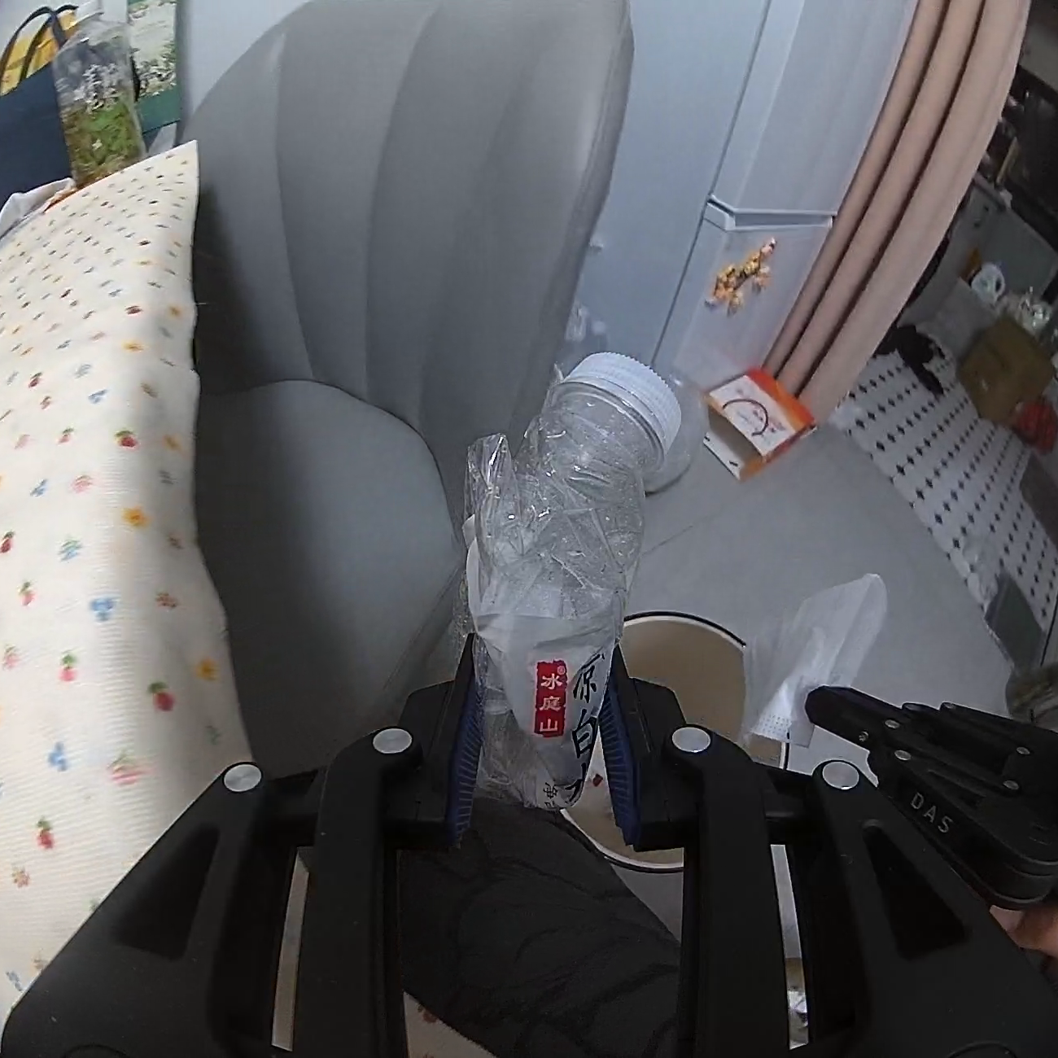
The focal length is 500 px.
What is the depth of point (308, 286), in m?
0.45
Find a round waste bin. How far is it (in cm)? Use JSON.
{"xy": [689, 655], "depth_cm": 49.0}
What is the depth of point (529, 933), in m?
0.20
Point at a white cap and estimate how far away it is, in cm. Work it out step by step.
Location: (612, 373)
Edge pixels: (587, 357), (679, 427)
Apparent size = sqrt((679 - 587)**2 + (427 - 357)**2) = 116 px
Physical size ~ 2.8 cm
Distance from the camera = focal length * physical size / apparent size = 500 * 2.8 / 116 = 12.1 cm
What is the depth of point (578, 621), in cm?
9.2
